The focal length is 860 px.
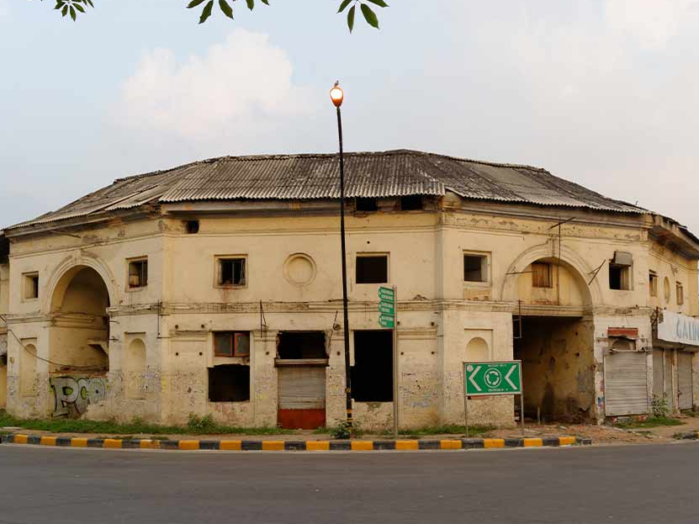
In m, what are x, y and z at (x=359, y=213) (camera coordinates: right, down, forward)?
(0.27, -1.33, 23.38)

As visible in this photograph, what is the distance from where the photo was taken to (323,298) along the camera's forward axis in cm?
2327

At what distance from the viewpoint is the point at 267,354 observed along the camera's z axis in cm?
2323

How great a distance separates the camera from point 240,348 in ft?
77.3

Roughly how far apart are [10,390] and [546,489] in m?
21.0

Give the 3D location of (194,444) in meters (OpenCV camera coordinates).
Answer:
(-3.58, 4.23, 19.74)

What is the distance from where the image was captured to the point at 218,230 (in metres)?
23.8

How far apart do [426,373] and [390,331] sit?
175 centimetres

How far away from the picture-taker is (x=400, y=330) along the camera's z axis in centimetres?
2294

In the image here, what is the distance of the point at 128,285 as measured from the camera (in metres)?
24.5

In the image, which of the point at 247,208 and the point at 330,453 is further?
the point at 247,208

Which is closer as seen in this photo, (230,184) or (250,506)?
(250,506)

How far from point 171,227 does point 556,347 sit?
1213 cm

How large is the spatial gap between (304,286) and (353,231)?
200cm

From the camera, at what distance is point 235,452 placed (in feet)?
62.4

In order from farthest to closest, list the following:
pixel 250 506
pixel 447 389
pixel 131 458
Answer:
pixel 447 389 > pixel 131 458 > pixel 250 506

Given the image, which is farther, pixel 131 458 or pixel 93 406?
pixel 93 406

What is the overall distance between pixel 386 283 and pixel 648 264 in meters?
9.02

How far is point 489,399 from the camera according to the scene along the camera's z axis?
22.9 m

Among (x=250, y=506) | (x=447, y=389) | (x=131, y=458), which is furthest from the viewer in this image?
(x=447, y=389)

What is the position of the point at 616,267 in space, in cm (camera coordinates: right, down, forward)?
(806, 18, 2607)

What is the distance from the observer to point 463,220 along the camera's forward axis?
23.3 meters

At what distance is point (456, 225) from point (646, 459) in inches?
350
